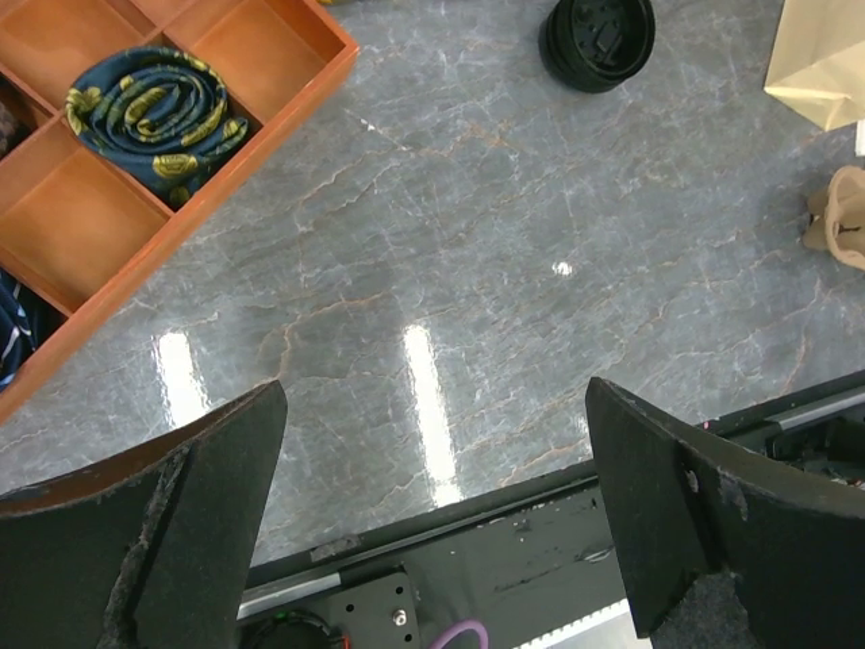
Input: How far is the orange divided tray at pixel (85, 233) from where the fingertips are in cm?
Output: Something like 31.9 cm.
